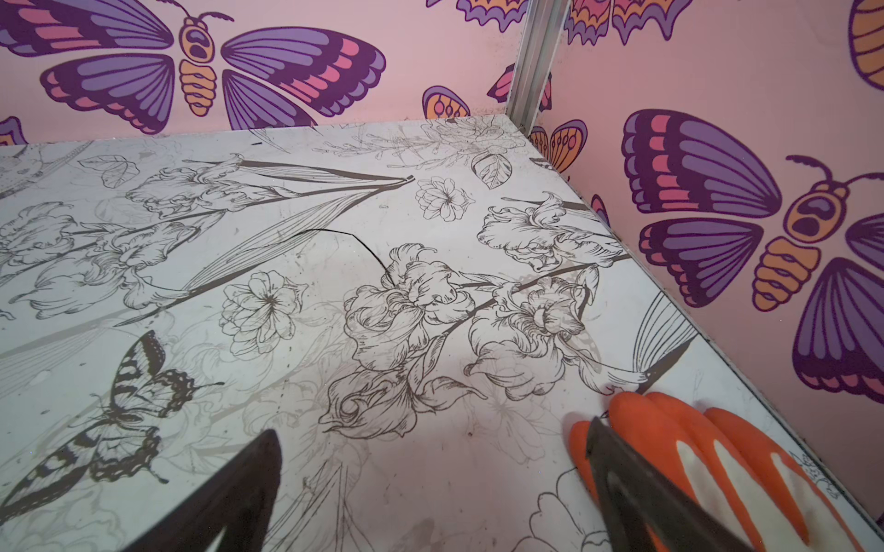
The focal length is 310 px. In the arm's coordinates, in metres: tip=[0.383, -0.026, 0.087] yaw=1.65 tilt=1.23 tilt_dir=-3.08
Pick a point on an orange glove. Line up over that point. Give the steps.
Orange glove: pixel (729, 466)
Where the gripper would land: (421, 499)
Gap right in the image ≈ 0.145 m
Gap up in the image ≈ 0.010 m
Image right, in the arm's axes = (cos(yaw), sin(yaw)) = (cos(1.65), sin(1.65)) = (-0.079, 0.997)
Image up, in the arm's axes = (-sin(yaw), cos(yaw)) = (-0.997, -0.079)
Move = gap right * image right + gap up * image up = 0.145 * (-0.079, 0.997) + 0.010 * (-0.997, -0.079) = (-0.021, 0.144) m
Target = tip + move = (0.383, -0.026) + (-0.021, 0.144) = (0.362, 0.118) m
Distance to move = sqrt((-0.021)^2 + 0.144^2) = 0.146 m
Lined up already (within 0.02 m)? 0.146 >= 0.02, so no
